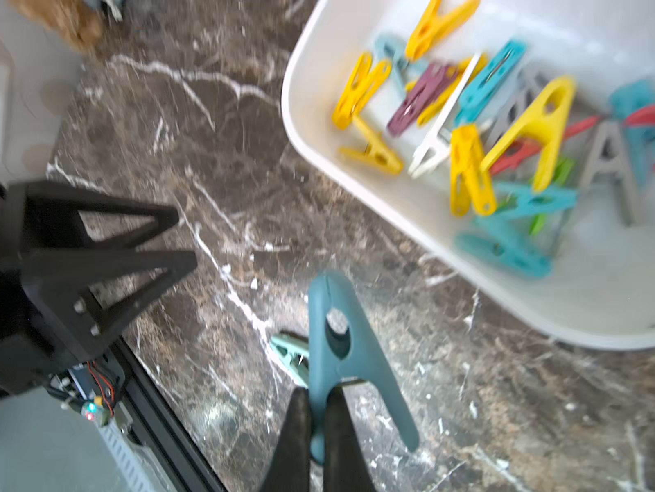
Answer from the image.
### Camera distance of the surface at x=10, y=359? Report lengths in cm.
roughly 12.4 centimeters

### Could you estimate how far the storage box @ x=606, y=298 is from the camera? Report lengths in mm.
roughly 162 millimeters

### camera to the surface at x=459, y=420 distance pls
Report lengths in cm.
roughly 20.8 centimeters

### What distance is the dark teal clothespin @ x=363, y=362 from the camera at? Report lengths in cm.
roughly 8.5 centimeters

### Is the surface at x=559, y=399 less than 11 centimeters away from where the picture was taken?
no

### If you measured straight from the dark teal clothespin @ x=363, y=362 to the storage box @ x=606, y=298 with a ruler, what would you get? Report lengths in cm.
roughly 16.6 centimeters

